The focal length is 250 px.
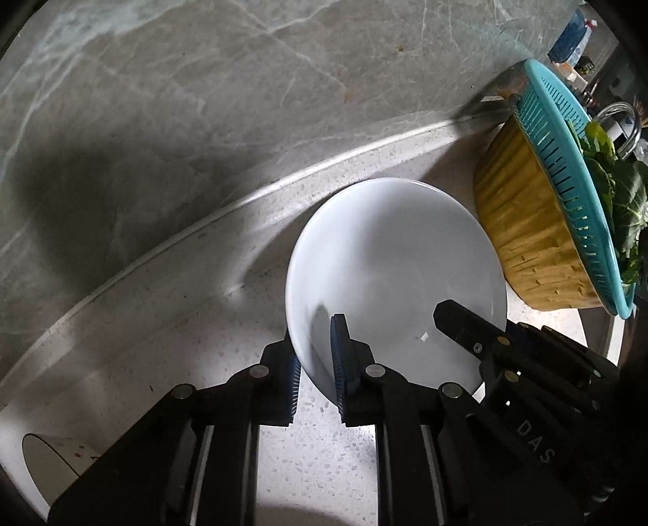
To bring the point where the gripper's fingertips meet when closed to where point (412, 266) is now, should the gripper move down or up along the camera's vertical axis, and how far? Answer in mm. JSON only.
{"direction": "up", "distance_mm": 31}

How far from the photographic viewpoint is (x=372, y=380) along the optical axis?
0.225 feet

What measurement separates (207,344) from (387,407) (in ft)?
0.459

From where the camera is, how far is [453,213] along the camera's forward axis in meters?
0.140

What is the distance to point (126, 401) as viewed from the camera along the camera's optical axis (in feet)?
0.425

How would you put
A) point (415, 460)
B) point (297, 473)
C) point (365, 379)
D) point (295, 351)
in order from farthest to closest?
point (297, 473) > point (295, 351) > point (365, 379) > point (415, 460)

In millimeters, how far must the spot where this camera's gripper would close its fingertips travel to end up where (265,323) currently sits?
53

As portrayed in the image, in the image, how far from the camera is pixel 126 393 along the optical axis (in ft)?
0.434

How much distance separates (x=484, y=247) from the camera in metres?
0.133

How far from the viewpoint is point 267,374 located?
73 mm

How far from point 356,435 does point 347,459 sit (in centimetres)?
2.2

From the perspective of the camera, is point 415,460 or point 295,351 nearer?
point 415,460

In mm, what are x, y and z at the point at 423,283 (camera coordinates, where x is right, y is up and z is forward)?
(70, -15, 157)

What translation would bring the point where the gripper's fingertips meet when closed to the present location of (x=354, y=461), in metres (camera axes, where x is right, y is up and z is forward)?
(0.027, -0.115, 0.011)

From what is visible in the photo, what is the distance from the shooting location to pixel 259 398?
0.065m

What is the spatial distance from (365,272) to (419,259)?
0.040m

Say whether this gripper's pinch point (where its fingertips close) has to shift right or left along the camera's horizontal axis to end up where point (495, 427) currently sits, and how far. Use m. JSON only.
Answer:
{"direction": "right", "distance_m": 0.048}

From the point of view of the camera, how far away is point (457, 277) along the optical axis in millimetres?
151

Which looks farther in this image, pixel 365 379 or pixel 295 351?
pixel 295 351

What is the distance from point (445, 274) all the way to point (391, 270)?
0.128 feet

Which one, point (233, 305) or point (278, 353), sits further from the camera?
point (233, 305)

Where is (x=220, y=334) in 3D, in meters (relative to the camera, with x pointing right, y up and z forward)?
(-0.068, -0.051, 0.160)

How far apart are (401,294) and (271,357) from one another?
0.324ft

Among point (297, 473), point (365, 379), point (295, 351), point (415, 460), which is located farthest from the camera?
point (297, 473)

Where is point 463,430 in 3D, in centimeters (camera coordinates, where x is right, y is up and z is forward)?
(3.7, -4.3, 4.5)

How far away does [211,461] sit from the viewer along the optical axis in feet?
0.128

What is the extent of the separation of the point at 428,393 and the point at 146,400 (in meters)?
0.190
